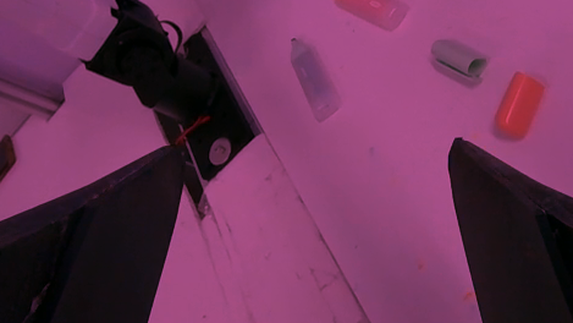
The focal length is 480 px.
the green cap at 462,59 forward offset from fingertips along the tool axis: 17 centimeters
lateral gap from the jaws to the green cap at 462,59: right: 10 centimeters
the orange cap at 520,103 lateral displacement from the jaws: right: 13 centimeters
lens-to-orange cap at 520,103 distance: 32 centimeters
